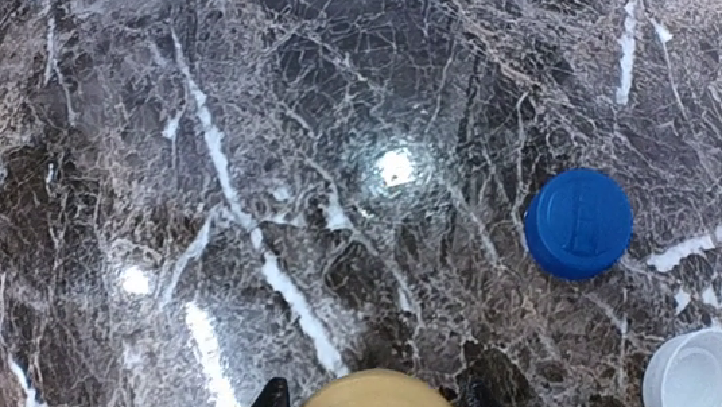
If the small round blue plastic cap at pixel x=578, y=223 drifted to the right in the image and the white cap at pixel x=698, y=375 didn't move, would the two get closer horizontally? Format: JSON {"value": "yes"}
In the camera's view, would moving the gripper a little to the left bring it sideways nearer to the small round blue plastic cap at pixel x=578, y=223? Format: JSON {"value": "no"}
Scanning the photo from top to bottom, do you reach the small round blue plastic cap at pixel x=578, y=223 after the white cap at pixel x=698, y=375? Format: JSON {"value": "no"}
